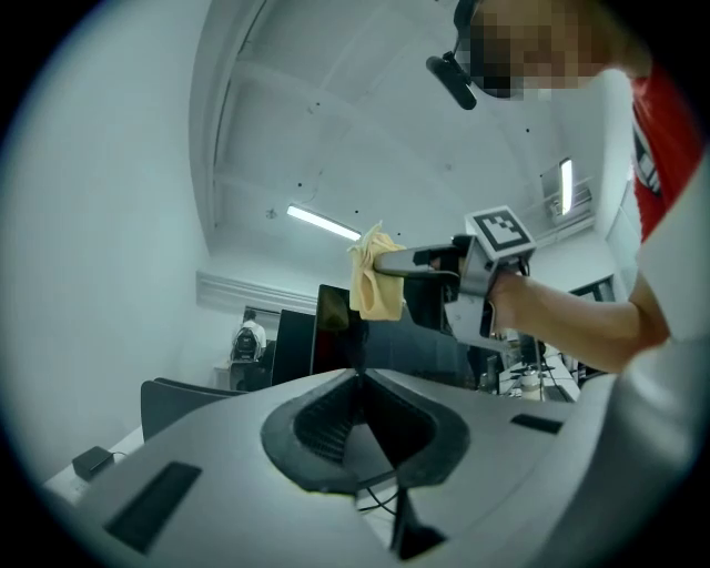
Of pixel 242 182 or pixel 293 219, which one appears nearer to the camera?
pixel 242 182

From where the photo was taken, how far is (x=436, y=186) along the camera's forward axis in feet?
7.822

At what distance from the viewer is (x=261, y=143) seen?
1.739 meters

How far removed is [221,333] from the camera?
2.487 m

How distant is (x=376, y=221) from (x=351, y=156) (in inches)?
53.08

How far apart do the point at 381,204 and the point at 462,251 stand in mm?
2993

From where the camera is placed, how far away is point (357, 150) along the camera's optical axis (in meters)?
1.950

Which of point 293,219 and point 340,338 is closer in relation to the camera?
point 340,338

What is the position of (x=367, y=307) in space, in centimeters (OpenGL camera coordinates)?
(1.5, -3.1, -21.4)

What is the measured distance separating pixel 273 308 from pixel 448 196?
3970 mm

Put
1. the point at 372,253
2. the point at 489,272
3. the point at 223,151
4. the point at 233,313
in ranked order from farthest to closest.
the point at 233,313, the point at 223,151, the point at 372,253, the point at 489,272

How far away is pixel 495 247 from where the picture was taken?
14.6cm

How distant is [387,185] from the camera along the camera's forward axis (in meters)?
2.461

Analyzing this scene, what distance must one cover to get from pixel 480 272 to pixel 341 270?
4056mm

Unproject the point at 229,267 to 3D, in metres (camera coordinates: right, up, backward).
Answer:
(-2.446, 0.311, -2.762)

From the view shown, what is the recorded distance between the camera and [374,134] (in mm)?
1741

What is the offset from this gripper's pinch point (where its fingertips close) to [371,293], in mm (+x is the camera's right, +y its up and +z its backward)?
(12, 41, -110)

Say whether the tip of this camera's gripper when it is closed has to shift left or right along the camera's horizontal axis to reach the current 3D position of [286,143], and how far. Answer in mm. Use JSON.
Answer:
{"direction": "left", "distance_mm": 963}

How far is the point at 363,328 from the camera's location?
29.8 cm

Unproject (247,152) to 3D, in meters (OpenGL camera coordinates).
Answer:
(-1.583, 1.928, -1.813)

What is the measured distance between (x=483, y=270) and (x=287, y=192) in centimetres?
311.1

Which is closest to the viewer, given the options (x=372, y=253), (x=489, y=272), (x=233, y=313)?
(x=489, y=272)

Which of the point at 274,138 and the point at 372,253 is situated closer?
the point at 372,253

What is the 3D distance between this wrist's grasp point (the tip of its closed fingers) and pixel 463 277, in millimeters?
134

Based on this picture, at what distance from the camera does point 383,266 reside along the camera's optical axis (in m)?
0.225

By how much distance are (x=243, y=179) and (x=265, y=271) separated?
5.775ft

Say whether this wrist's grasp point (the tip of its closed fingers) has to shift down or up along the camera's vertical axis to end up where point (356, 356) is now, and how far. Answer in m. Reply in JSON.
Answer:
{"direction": "down", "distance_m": 0.074}
